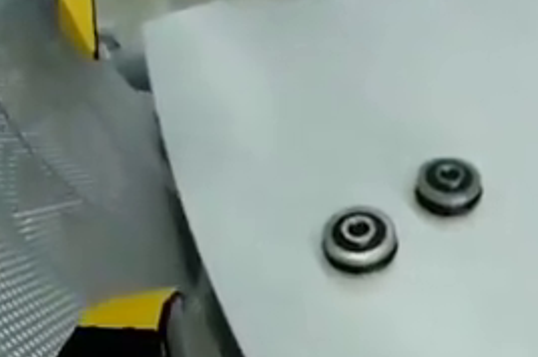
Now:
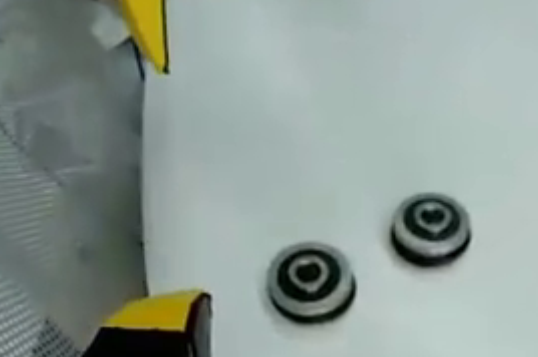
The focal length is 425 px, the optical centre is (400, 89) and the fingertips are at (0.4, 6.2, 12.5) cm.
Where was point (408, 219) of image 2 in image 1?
[430, 178]
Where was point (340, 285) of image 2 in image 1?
[386, 237]
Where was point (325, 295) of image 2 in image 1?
[375, 246]
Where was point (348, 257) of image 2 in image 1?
[388, 214]
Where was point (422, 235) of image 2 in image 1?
[443, 190]
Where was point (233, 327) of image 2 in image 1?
[294, 285]
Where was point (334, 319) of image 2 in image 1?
[383, 268]
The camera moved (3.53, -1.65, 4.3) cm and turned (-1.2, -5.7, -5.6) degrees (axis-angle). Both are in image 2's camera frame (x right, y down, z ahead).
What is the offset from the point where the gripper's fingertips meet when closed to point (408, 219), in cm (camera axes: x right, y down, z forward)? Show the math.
Match in image 1: (430, 178)
Lens distortion: small
Corrected for the turn = (430, 178) rotated by (1.2, 5.7, 5.6) degrees = (464, 174)
Shift in x = 464 − 408 = 56 px
Pixels from centre = 464 − 400 = 64 px
Depth = (focal length × move right − pixels from centre × move ahead) ÷ shift = (425 × 3.53 − 64 × 4.3) ÷ 56 = (1500.25 − 275.2) ÷ 56 = 1225.05 ÷ 56 = 21.9 cm
Right of the camera ≈ 0.4 cm
Down from the camera ≈ 6.9 cm
Offset = (right, down, depth) − fingertips = (0.4, 6.9, 21.9) − (0.4, 6.2, 12.5) = (0.0, 0.7, 9.4) cm
Would the fingertips close on that exact spot? no
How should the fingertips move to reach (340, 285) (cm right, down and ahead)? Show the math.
Match in image 1: (386, 237)
Lens distortion: large, but it mostly cancels out here
Corrected for the turn = (386, 237) rotated by (1.2, 5.7, 5.6) degrees = (414, 227)
Shift in x = 414 − 340 = 74 px
Pixels from centre = 414 − 400 = 14 px
Depth = (focal length × move right − pixels from centre × move ahead) ÷ shift = (425 × 3.53 − 14 × 4.3) ÷ 74 = (1500.25 − 60.2) ÷ 74 = 1440.05 ÷ 74 = 19.5 cm
Right of the camera ≈ -3.0 cm
Down from the camera ≈ 9.8 cm
Offset = (right, down, depth) − fingertips = (-3.0, 9.8, 19.5) − (0.4, 6.2, 12.5) = (-3.4, 3.6, 7.0) cm
Would the fingertips close on that exact spot? no
